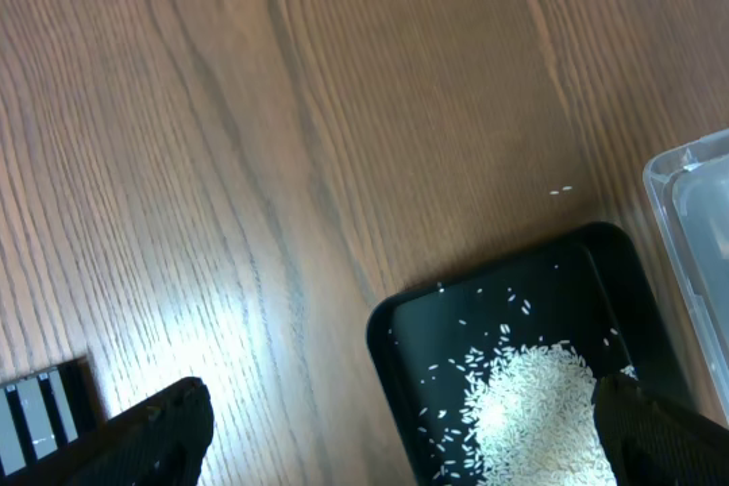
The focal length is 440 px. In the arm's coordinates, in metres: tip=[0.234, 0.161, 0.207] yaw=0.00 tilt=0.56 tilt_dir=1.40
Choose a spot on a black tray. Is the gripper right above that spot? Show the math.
Black tray: pixel (578, 277)
Where the gripper would land: (364, 319)
Gap right in the picture ≈ 0.156 m
Gap up in the picture ≈ 0.032 m
Picture right, in the arm's axes = (cos(yaw), sin(yaw)) = (cos(0.00), sin(0.00)) = (1.000, 0.000)
Picture up, in the arm's axes = (-sin(yaw), cos(yaw)) = (0.000, 1.000)
Move = gap right × picture right + gap up × picture up = 0.156 × (1.000, 0.000) + 0.032 × (0.000, 1.000) = (0.156, 0.032) m
Goal = tip + move = (0.234, 0.161) + (0.156, 0.032) = (0.390, 0.193) m
Length of the move = √(0.156² + 0.032²) = 0.159 m
Lined up (within 0.02 m)? 0.159 ≥ 0.02, so no
